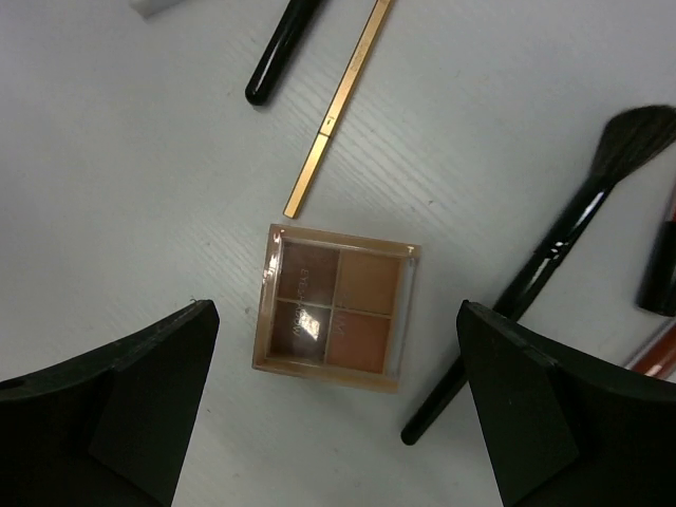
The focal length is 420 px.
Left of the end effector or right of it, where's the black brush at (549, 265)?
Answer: Right, that's it.
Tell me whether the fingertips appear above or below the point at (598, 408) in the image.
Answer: In the image, the fingertips are above the point at (598, 408).
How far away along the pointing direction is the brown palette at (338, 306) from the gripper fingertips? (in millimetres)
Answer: About 23 mm.
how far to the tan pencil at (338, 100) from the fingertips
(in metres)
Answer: 0.094 m.
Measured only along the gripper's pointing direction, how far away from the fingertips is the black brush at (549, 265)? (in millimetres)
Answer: Approx. 28 mm.
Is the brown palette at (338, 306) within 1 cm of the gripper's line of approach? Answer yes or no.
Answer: No
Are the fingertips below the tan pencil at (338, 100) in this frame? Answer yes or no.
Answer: Yes.
